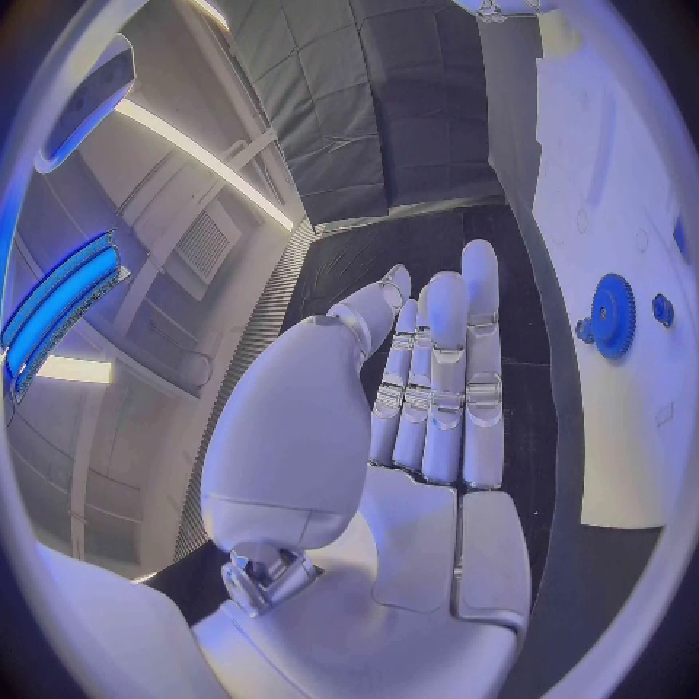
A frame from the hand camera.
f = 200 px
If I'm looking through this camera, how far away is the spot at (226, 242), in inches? 67.1
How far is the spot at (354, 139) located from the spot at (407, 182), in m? 0.348
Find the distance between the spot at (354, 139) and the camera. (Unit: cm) 76.4
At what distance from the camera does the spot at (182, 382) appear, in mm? 1384
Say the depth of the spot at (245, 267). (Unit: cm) 185.7
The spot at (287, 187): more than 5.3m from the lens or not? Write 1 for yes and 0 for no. 0
